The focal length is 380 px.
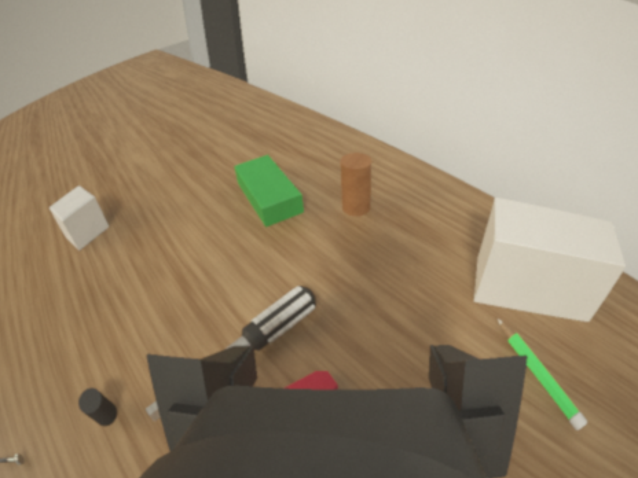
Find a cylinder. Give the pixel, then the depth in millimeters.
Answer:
(356, 183), 282 millimeters

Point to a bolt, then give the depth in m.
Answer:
(15,459), 0.157 m

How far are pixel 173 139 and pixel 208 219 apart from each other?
17.7 cm

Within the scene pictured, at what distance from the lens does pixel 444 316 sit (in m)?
0.227

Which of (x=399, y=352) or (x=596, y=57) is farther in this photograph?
(x=596, y=57)

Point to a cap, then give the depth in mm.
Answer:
(98, 407), 176 mm

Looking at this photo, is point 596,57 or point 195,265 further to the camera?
point 596,57

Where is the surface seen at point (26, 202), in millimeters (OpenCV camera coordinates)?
(-355, -41, 371)

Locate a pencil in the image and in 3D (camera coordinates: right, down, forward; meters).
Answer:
(545, 378), at (0.125, 0.080, 0.179)

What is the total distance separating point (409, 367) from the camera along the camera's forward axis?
8.06 inches

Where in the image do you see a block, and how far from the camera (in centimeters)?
(546,261), 19.0 centimeters

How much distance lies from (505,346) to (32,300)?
14.15 inches

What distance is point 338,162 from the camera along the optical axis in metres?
0.364

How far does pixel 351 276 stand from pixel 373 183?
11.1 centimetres

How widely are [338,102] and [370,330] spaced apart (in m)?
0.693

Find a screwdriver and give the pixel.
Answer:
(268, 324)

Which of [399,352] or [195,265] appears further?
[195,265]

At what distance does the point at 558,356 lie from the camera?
19.4cm

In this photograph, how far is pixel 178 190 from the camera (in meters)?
0.352

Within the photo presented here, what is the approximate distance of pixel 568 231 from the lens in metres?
0.194

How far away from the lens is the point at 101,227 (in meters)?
0.311

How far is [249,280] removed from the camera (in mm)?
263

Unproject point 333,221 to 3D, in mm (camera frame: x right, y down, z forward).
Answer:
(11, -14, 301)
